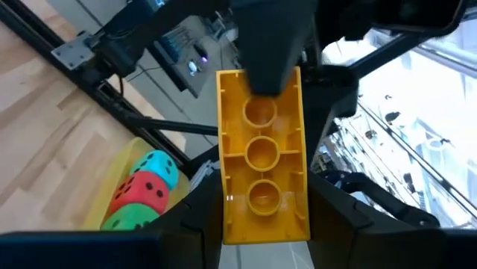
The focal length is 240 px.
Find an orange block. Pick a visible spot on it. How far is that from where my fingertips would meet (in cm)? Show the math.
Where the fingertips would meet: at (262, 179), depth ~ 11.0 cm
Orange block: at (262, 152), depth ~ 9.2 cm
Ahead = object depth - fingertip depth = 9.2 - 11.0 = -1.8 cm
Right of the fingertips ~ -0.2 cm
Down from the fingertips ~ -1.3 cm
Total distance = sqrt(ahead**2 + right**2 + down**2) = sqrt((-1.8)**2 + (-0.2)**2 + (-1.3)**2) = 2.2 cm
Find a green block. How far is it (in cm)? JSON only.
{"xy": [135, 215], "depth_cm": 41.3}
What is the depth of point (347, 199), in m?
0.075
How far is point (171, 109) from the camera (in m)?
2.699
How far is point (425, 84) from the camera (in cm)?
362.4
